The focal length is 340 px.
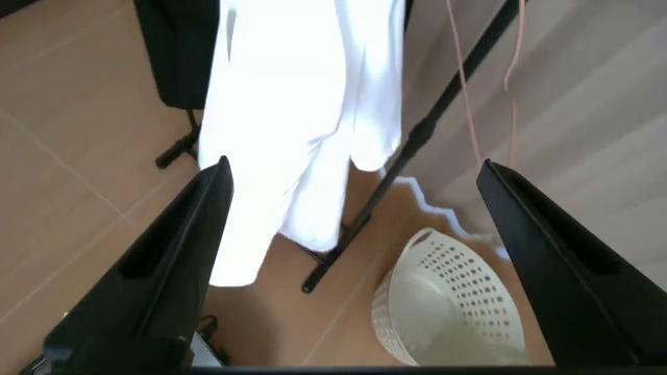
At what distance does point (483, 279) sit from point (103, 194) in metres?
1.35

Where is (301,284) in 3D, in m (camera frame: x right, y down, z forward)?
(-0.107, 0.346, 1.219)

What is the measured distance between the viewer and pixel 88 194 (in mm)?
1224

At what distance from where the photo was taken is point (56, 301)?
1074 mm

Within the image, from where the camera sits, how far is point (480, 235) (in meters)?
1.41

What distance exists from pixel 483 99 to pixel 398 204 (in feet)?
1.95

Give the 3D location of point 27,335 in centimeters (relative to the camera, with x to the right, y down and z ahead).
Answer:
(-92.8, 44.9, 102.3)

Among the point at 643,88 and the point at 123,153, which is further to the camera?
the point at 123,153

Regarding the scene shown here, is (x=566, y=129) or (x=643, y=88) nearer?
(x=643, y=88)

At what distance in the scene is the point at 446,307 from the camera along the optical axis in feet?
4.00

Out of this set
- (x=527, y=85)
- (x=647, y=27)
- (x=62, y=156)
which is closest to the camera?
(x=647, y=27)

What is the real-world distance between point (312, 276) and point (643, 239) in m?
0.98

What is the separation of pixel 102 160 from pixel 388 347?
124.7 centimetres

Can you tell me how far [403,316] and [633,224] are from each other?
719mm

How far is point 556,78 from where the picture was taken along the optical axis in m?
0.76

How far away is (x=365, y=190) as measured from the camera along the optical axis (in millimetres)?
1426

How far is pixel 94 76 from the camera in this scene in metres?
1.43

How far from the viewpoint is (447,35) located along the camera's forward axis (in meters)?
0.88

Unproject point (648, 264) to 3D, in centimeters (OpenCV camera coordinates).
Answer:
(90.5, 21.5, 95.6)

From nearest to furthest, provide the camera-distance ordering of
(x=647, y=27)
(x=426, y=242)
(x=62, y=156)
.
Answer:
(x=647, y=27)
(x=426, y=242)
(x=62, y=156)

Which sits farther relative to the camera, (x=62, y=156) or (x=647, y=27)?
(x=62, y=156)

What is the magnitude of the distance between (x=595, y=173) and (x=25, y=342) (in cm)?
169.0

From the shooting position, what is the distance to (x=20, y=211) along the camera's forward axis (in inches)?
45.45
